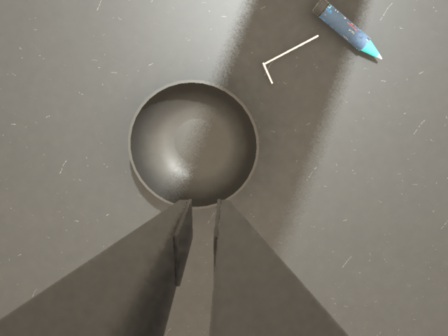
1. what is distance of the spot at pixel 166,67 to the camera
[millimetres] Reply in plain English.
The spot at pixel 166,67 appears at a camera distance of 349 millimetres.
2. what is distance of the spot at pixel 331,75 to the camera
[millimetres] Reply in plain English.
The spot at pixel 331,75 appears at a camera distance of 353 millimetres.
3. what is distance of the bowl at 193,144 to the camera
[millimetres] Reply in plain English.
The bowl at 193,144 appears at a camera distance of 369 millimetres.
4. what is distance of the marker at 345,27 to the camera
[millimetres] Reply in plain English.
The marker at 345,27 appears at a camera distance of 324 millimetres.
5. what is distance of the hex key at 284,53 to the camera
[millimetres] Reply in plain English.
The hex key at 284,53 appears at a camera distance of 343 millimetres.
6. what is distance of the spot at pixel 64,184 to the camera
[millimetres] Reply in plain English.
The spot at pixel 64,184 appears at a camera distance of 386 millimetres.
